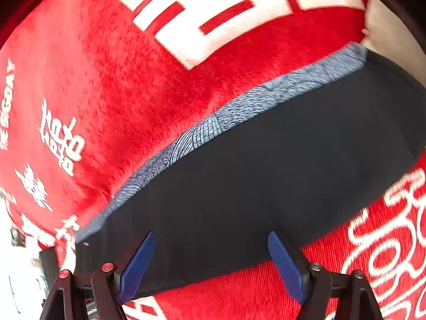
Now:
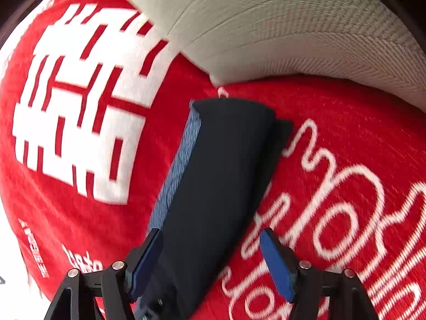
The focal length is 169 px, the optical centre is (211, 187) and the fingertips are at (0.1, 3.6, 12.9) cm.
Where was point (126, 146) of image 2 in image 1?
[251, 14]
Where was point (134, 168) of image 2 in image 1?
[236, 39]
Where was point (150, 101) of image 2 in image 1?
[309, 6]
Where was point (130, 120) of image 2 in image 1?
[279, 1]
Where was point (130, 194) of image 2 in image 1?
[206, 61]
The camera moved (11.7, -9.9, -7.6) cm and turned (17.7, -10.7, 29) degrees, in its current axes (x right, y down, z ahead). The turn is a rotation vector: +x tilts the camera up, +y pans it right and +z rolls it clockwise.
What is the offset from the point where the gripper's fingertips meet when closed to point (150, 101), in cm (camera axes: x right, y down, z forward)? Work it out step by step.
In image 1: (309, 6)
Lens distortion: significant, but it mostly cancels in the depth
Without the rotation = (309, 6) rotated by (-17.7, 10.7, -29) degrees = (248, 59)
Parallax in x = 248 - 150 = 98 px
Pixels from centre = 248 - 211 = 37 px
Depth = (focal length × move right - pixels from centre × move ahead) / parallax = (169 × 11.7 - 37 × (-7.6)) / 98 = (1977.3 - (-281.2)) / 98 = 2258.5 / 98 = 23.0 cm
Right of the camera ≈ -9.7 cm
Down from the camera ≈ -13.6 cm
From the fingertips = (right, down, depth) - fingertips = (-9.7, -13.6, 23.0) - (0.1, 3.6, 12.9) = (-9.8, -17.2, 10.1) cm
Between the fingers? no
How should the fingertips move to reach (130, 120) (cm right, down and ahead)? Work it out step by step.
In image 1: (279, 1)
Lens distortion: significant, but it mostly cancels in the depth
Without the rotation = (279, 1) rotated by (-17.7, 10.7, -29) degrees = (225, 71)
Parallax in x = 225 - 130 = 95 px
Pixels from centre = 225 - 211 = 14 px
Depth = (focal length × move right - pixels from centre × move ahead) / parallax = (169 × 11.7 - 14 × (-7.6)) / 95 = (1977.3 - (-106.4)) / 95 = 2083.7 / 95 = 21.9 cm
Right of the camera ≈ -12.1 cm
Down from the camera ≈ -10.1 cm
From the fingertips = (right, down, depth) - fingertips = (-12.1, -10.1, 21.9) - (0.1, 3.6, 12.9) = (-12.2, -13.7, 9.0) cm
Between the fingers? no
